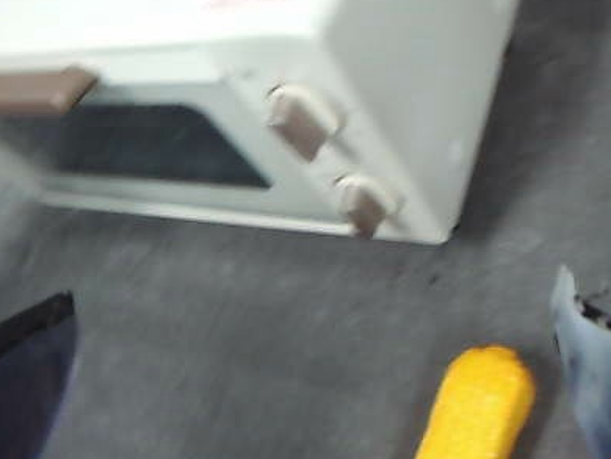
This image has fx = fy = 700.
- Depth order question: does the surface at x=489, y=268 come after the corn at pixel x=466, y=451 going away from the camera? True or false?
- true
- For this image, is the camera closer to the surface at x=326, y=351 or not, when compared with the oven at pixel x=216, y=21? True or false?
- false
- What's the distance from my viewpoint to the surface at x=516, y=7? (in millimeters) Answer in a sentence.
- The distance between the lens and the surface at x=516, y=7 is 475 millimeters.
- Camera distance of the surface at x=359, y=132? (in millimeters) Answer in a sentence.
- The distance between the lens and the surface at x=359, y=132 is 322 millimeters.
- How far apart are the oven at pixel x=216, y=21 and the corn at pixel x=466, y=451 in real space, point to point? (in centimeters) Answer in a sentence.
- The actual distance between the oven at pixel x=216, y=21 and the corn at pixel x=466, y=451 is close to 22.6 centimeters.
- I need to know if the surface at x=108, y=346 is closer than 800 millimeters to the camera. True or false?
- true
